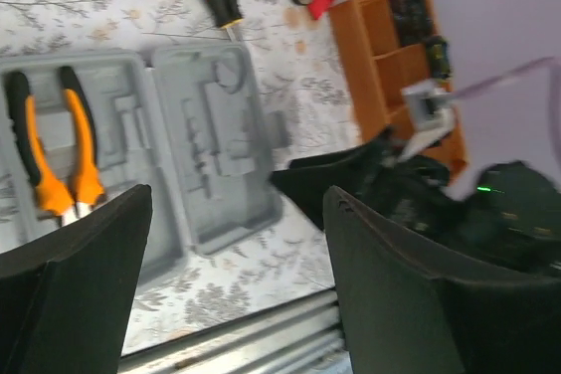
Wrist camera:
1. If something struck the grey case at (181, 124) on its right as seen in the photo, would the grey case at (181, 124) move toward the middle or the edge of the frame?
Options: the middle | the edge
the edge
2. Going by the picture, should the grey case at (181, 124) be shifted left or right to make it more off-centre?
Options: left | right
left
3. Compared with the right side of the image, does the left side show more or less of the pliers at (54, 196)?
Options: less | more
more
